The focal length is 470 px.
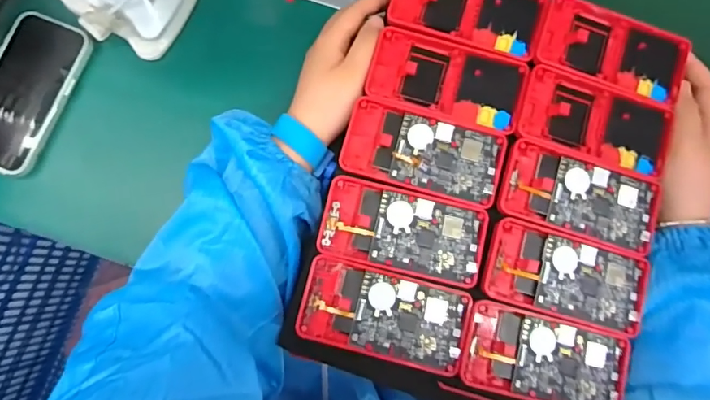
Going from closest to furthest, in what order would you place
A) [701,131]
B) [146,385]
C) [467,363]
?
[146,385] < [467,363] < [701,131]

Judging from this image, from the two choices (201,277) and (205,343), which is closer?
(205,343)

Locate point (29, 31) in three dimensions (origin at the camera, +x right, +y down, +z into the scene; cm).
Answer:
(-35.2, -18.2, 50.4)

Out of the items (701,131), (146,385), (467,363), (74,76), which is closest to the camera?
(146,385)

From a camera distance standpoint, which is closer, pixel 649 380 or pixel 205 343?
pixel 205 343

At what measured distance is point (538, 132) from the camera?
368 mm

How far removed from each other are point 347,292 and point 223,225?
0.346ft

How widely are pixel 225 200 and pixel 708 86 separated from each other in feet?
1.32

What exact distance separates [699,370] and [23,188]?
58.0 cm

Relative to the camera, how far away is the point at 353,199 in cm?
36.1

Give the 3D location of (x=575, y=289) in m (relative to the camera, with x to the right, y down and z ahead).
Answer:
(0.167, 0.068, 0.353)

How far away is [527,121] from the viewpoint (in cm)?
36.8

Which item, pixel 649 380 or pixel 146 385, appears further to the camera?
pixel 649 380

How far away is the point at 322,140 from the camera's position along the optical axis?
0.38 metres

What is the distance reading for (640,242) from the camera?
361 millimetres

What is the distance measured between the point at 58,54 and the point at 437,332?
1.670 feet

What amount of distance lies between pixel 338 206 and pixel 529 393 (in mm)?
195

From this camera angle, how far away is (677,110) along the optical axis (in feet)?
1.23

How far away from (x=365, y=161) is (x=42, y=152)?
12.34 inches

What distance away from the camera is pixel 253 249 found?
14.00 inches

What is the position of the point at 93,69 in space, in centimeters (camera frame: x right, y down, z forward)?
(-25.4, -12.7, 45.3)

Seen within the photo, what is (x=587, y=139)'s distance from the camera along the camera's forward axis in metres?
0.38

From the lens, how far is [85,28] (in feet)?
1.43
